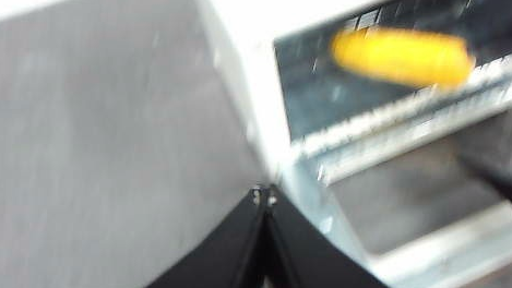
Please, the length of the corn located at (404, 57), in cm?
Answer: 13.1 cm
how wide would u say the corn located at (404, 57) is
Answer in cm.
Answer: 4.9 cm
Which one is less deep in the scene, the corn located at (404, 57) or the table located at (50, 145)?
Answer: the corn
